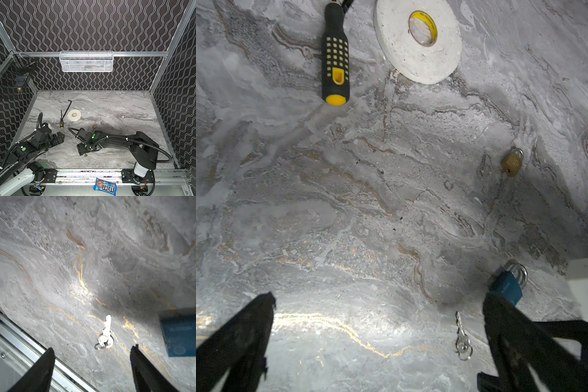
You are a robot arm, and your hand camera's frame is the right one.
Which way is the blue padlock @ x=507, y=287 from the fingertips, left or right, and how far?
Should be 16.1 centimetres right.

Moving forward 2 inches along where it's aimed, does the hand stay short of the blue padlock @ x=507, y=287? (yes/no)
yes

